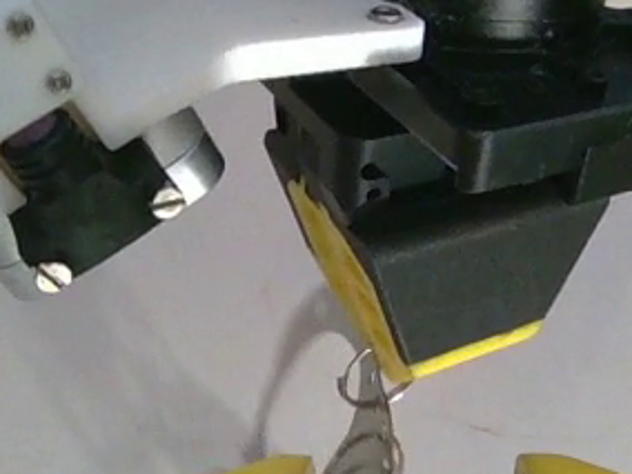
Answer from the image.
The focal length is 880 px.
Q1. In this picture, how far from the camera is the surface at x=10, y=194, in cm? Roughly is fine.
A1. 12 centimeters

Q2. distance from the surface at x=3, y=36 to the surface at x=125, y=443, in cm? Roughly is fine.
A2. 35 centimeters

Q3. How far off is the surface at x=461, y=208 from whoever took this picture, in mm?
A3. 165 millimeters

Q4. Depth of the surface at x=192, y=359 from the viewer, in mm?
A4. 473 millimeters

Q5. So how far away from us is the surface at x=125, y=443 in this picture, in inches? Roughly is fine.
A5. 17 inches

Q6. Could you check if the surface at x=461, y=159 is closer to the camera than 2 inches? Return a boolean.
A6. false

